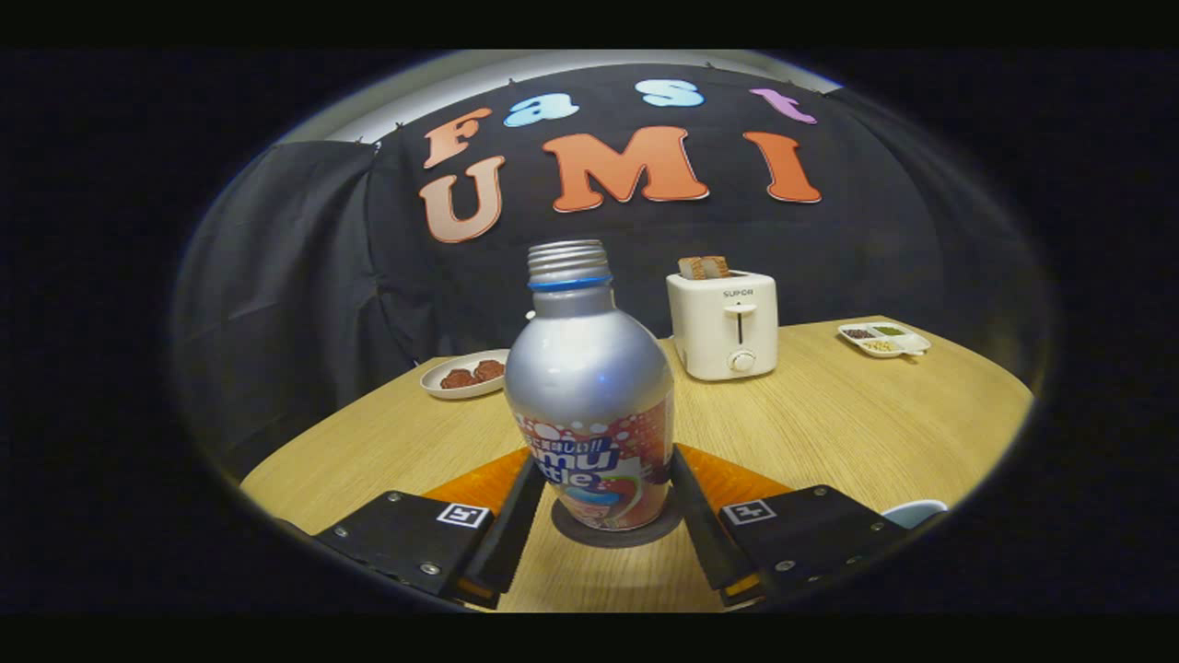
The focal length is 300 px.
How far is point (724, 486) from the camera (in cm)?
9.4
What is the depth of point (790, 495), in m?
0.071
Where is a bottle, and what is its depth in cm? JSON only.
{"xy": [587, 376], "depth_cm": 9.4}
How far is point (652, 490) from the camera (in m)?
0.122
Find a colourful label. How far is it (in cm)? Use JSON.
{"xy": [603, 461], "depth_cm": 10.3}
